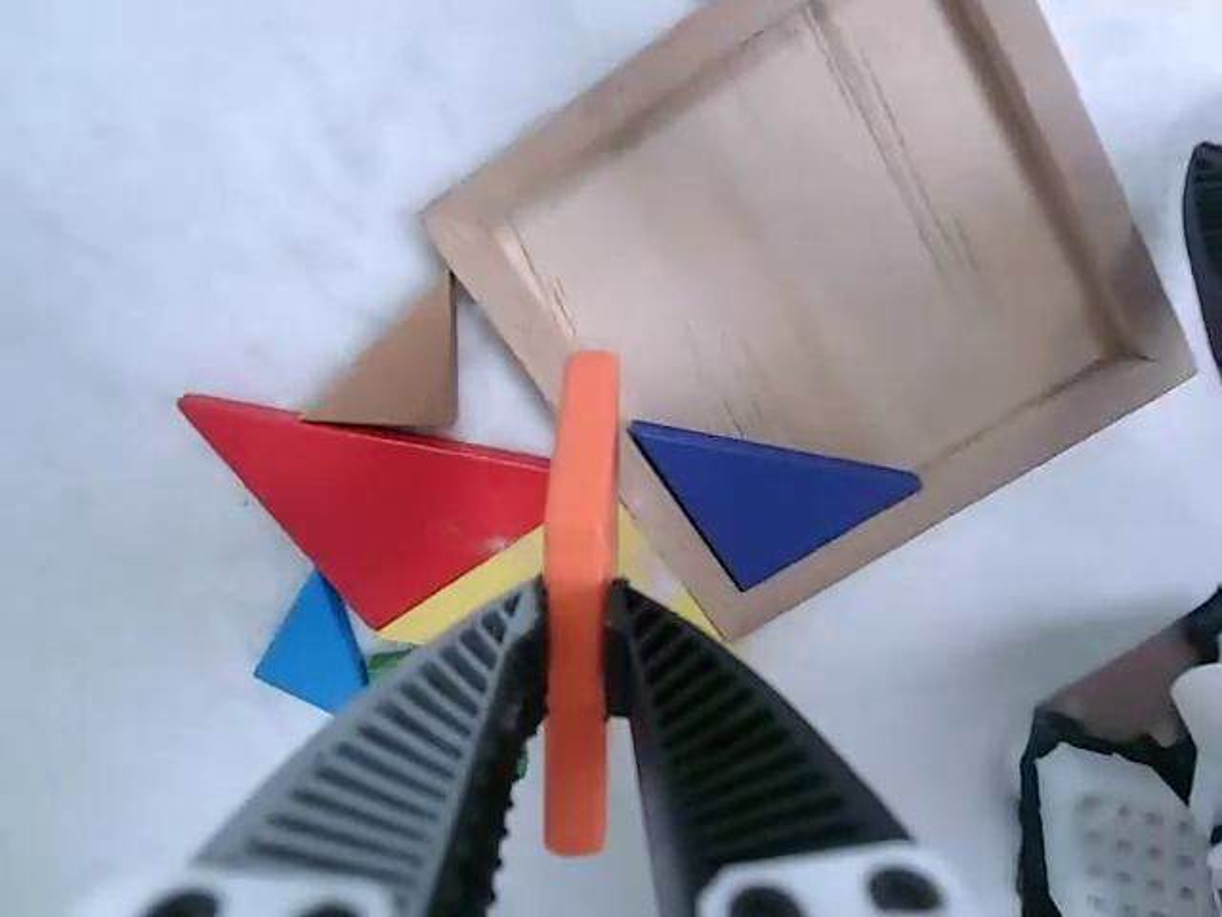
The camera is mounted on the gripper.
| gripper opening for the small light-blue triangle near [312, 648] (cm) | 2.4 |
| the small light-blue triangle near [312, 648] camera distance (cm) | 21.4 |
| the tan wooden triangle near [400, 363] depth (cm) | 19.2 |
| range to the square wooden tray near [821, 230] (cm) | 18.6 |
